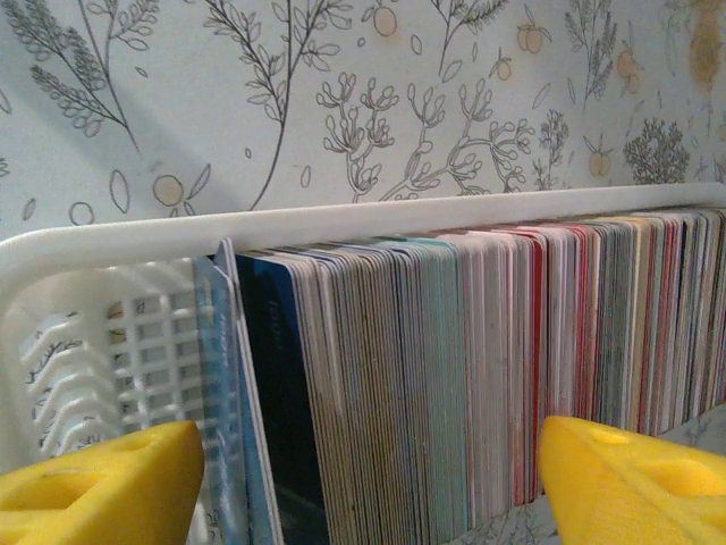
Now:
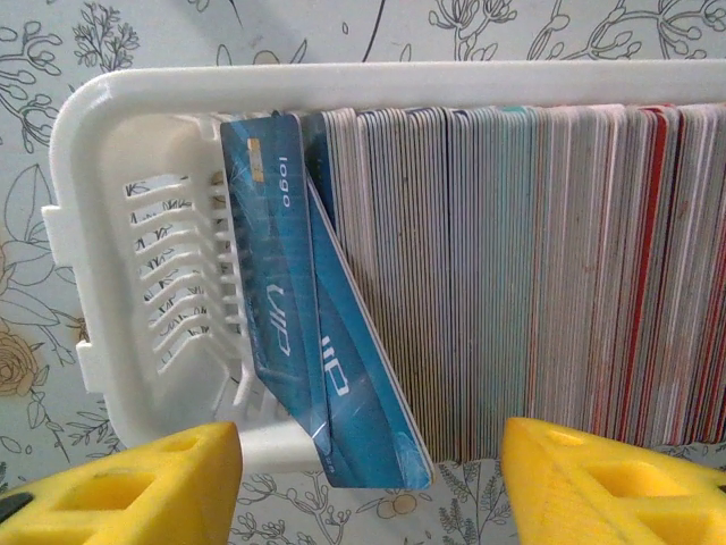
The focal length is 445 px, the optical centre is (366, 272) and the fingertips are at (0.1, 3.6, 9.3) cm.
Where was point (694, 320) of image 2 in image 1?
[569, 384]
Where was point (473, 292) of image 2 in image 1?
[423, 401]
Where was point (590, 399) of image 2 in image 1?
[511, 463]
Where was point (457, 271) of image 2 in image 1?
[410, 387]
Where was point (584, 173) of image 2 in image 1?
[494, 290]
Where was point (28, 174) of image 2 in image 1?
out of view
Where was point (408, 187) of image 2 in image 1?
[368, 323]
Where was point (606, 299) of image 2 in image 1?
[515, 382]
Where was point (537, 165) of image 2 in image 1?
[462, 289]
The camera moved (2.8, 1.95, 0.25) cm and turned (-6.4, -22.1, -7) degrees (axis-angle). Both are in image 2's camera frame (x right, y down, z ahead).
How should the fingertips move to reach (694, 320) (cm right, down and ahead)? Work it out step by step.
In image 1: (569, 384)
Lens distortion: small
Without the rotation = (569, 384) rotated by (6.4, 22.1, 7) degrees = (805, 400)
Shift in x = 805 - 694 = 111 px
Pixels from centre = 805 - 366 = 439 px
Depth = (focal length × move right - pixels from centre × move ahead) / shift = (445 × 2.8 - 439 × 0.25) / 111 = (1246 - 109.75) / 111 = 1136.25 / 111 = 10.2 cm
Right of the camera = (x - centre x) × depth / focal length = (694 - 366) × 10.2 / 445 = 7.5 cm
Down from the camera = (y - centre y) × depth / focal length = (320 - 272) × 10.2 / 445 = 1.1 cm
Offset = (right, down, depth) - fingertips = (7.5, 1.1, 10.2) - (0.1, 3.6, 9.3) = (7.4, -2.5, 0.9) cm
Between the fingers? no
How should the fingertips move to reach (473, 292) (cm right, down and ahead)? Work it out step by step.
In image 1: (423, 401)
Lens distortion: small
Without the rotation = (423, 401) rotated by (6.4, 22.1, 7) degrees = (596, 379)
Shift in x = 596 - 473 = 123 px
Pixels from centre = 596 - 366 = 230 px
Depth = (focal length × move right - pixels from centre × move ahead) / shift = (445 × 2.8 - 230 × 0.25) / 123 = (1246 - 57.5) / 123 = 1188.5 / 123 = 9.7 cm
Right of the camera = (x - centre x) × depth / focal length = (473 - 366) × 9.7 / 445 = 2.3 cm
Down from the camera = (y - centre y) × depth / focal length = (292 - 272) × 9.7 / 445 = 0.4 cm
Offset = (right, down, depth) - fingertips = (2.3, 0.4, 9.7) - (0.1, 3.6, 9.3) = (2.2, -3.2, 0.4) cm
Between the fingers? no
